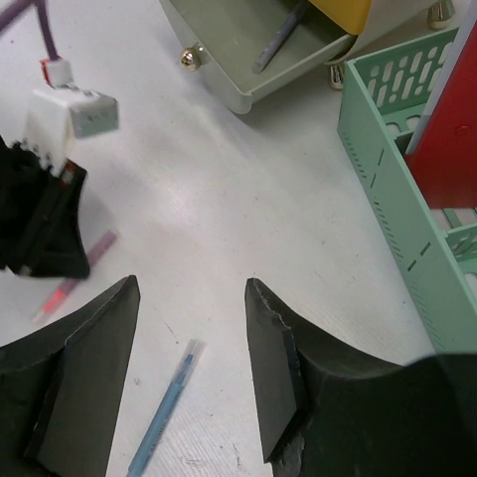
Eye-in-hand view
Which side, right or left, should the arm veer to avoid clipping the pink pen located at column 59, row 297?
Right
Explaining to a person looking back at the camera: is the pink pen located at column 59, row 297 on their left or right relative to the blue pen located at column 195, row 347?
Right
